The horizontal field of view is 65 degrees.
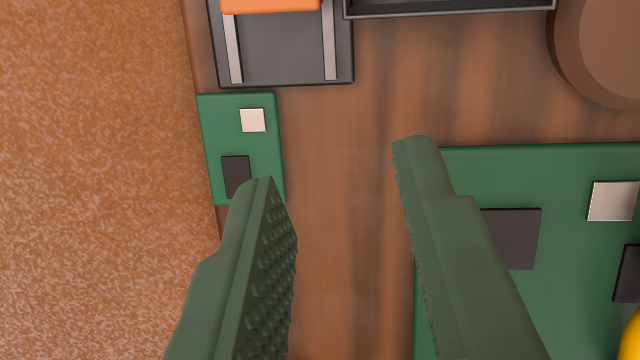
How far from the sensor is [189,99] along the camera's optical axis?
0.354 m

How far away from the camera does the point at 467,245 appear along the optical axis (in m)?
0.084

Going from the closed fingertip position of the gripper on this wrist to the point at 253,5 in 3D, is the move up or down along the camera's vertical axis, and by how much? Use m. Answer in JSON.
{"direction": "up", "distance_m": 0.092}

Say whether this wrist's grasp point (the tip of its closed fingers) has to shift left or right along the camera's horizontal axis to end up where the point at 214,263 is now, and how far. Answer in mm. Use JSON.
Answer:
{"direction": "left", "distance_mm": 27}

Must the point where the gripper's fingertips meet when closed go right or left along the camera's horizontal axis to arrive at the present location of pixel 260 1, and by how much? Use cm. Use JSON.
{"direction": "left", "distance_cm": 3.8}

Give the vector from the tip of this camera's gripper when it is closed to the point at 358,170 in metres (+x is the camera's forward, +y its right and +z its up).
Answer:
(0.208, 0.021, 0.004)

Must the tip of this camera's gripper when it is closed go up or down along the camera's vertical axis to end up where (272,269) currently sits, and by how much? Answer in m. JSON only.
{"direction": "down", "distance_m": 0.023}

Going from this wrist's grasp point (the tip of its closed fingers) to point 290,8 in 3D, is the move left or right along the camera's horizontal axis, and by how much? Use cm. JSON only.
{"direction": "left", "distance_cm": 2.2}

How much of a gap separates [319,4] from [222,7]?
0.054 m

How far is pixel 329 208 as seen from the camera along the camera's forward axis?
0.369 m

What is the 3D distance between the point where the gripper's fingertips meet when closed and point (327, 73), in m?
0.178

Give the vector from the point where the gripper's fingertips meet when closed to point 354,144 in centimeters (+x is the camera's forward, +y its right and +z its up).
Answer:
(20.0, 1.8, 2.1)

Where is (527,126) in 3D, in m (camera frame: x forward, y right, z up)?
(0.331, 0.137, 0.035)

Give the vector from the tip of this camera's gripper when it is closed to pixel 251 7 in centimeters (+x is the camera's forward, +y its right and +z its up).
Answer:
(12.9, -4.4, 9.2)

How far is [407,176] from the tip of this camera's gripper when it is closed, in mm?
39

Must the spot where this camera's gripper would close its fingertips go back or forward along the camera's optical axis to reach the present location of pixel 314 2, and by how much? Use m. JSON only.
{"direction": "forward", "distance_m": 0.126}

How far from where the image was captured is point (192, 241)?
406 millimetres

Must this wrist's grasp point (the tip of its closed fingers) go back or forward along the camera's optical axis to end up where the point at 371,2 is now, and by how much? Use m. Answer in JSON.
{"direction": "forward", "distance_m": 0.156}
